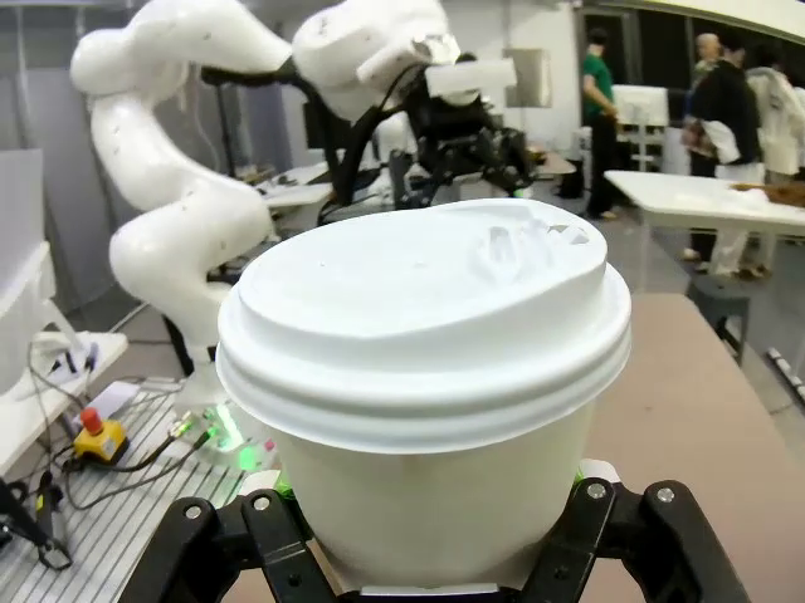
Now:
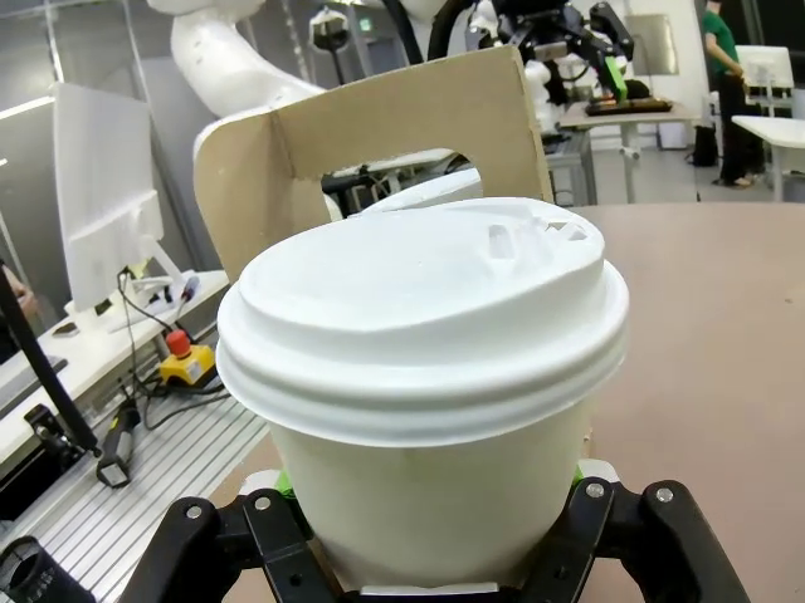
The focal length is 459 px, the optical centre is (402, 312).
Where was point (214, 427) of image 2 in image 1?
[140, 506]
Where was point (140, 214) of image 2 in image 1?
[40, 279]
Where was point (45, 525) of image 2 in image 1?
out of view
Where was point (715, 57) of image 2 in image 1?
[590, 97]
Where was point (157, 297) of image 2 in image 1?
[59, 363]
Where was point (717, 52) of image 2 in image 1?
[594, 93]
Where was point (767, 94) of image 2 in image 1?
[640, 131]
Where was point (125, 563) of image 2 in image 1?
out of view
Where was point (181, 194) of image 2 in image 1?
[55, 216]
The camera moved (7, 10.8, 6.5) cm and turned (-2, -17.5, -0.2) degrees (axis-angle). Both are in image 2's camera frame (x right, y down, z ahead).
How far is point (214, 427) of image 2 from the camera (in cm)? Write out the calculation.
Match in image 1: (140, 506)
Lens distortion: too large to triangulate
Depth by eye ≈ 63.7 cm
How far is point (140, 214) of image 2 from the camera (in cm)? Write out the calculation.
Match in image 1: (40, 279)
Lens distortion: too large to triangulate
Depth by eye ≈ 85.0 cm
